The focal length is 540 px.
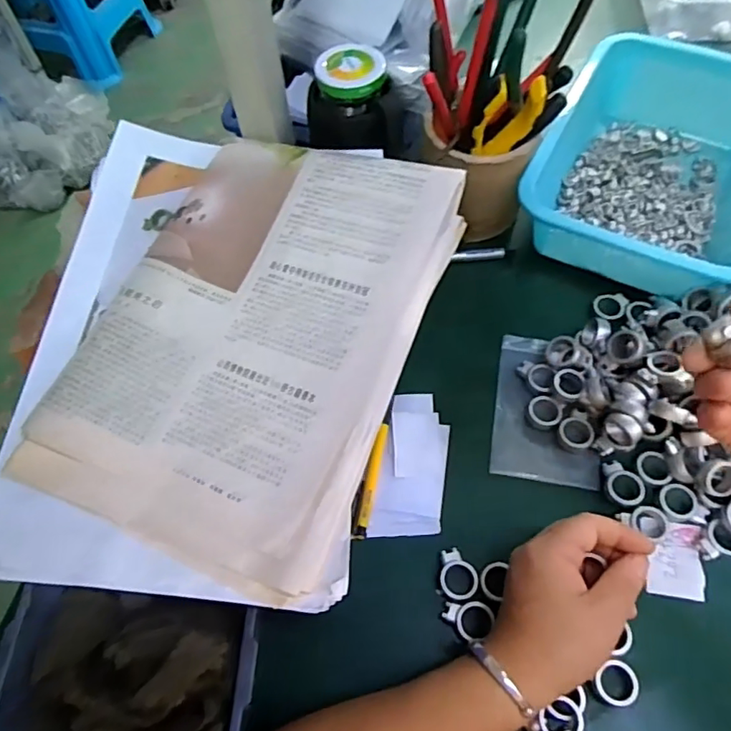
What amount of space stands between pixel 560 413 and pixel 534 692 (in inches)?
8.13

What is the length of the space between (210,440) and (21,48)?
1.596 meters

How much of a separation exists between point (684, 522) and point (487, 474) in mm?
139

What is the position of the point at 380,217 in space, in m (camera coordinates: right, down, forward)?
(0.009, -0.095, 0.355)

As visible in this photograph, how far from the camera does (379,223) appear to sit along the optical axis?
0.353 m

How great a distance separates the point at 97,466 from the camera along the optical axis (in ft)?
1.045

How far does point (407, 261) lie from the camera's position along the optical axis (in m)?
0.341

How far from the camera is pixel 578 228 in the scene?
432mm

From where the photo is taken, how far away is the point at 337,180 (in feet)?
1.229

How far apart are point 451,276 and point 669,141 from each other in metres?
0.283

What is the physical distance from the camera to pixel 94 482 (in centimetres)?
31.6

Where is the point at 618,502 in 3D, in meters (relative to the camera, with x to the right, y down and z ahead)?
(0.181, 0.098, 0.383)

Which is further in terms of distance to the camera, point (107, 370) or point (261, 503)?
point (107, 370)

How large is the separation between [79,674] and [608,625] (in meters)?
0.314

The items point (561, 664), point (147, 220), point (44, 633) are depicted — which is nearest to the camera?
point (561, 664)

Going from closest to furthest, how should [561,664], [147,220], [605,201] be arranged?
1. [561,664]
2. [147,220]
3. [605,201]

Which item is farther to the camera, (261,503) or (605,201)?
(605,201)

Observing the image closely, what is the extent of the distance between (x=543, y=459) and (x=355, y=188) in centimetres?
24.2

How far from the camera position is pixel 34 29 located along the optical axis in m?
1.534

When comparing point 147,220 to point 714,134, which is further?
point 714,134

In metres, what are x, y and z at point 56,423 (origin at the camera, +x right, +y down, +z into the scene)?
(-0.187, 0.035, 0.324)

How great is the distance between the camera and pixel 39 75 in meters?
1.478

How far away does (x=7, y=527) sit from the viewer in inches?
12.26
